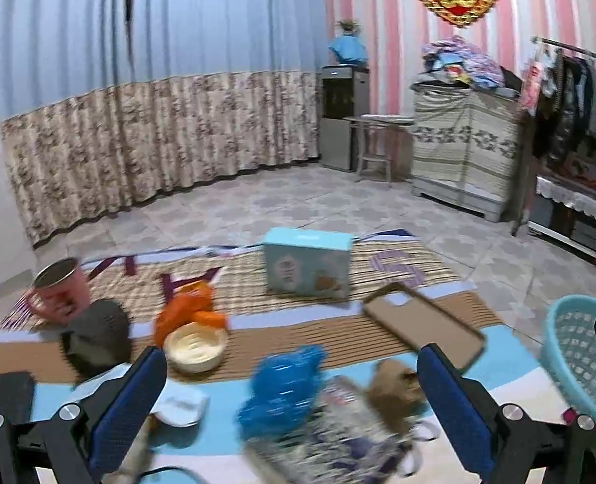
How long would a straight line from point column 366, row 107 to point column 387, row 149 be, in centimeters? ~49.3 centimeters
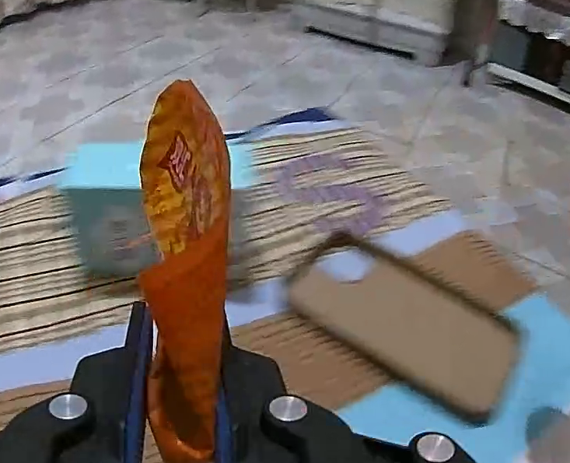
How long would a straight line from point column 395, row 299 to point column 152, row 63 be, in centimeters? ~171.4 centimeters
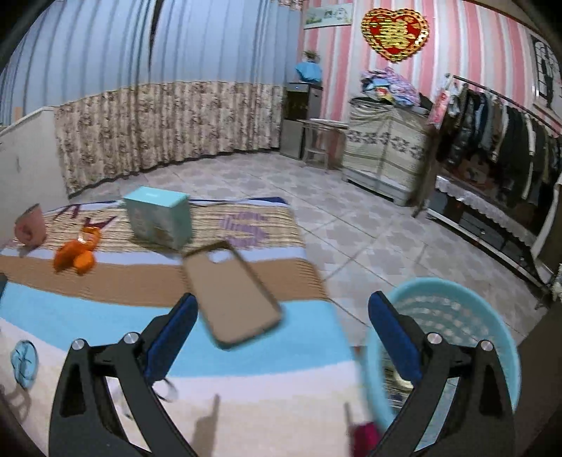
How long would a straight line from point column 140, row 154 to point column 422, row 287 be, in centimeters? ~247.0 centimeters
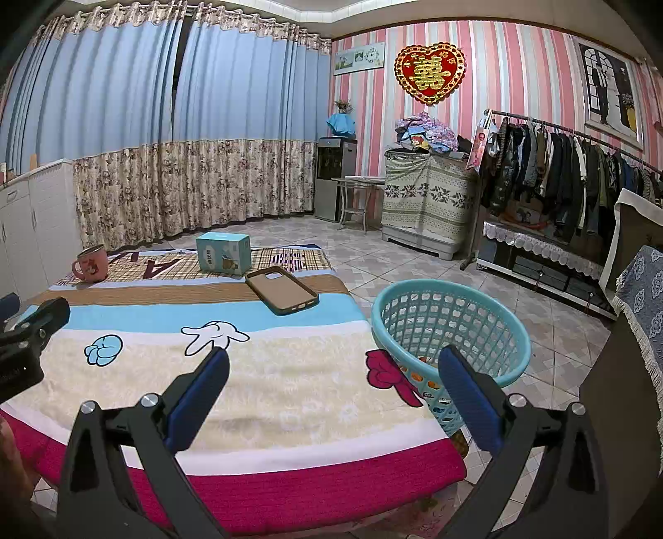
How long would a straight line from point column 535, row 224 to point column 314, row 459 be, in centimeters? ~246.7 centimeters
